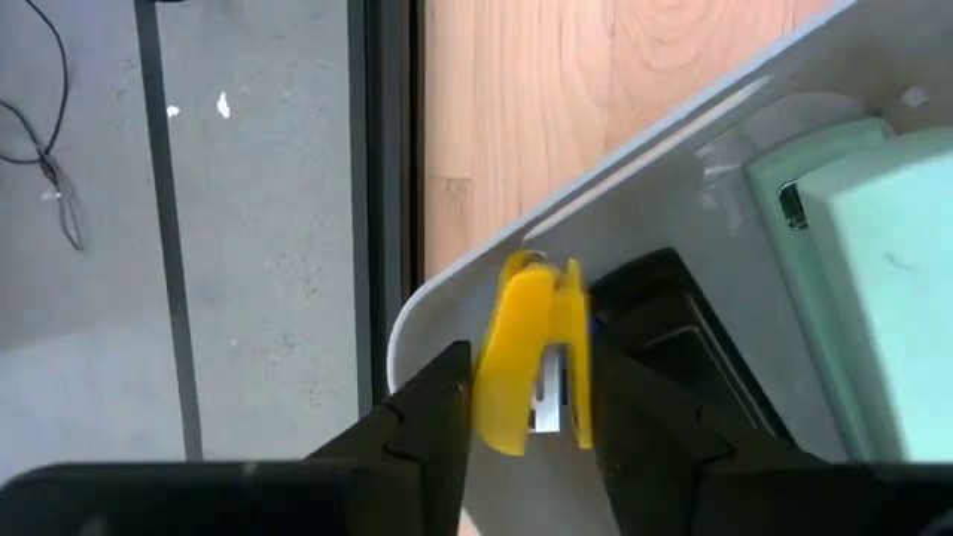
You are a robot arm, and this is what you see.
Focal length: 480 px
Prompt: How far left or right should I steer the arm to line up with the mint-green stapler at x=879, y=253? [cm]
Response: right by 6.8

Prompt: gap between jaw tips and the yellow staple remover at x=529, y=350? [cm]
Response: 1.9

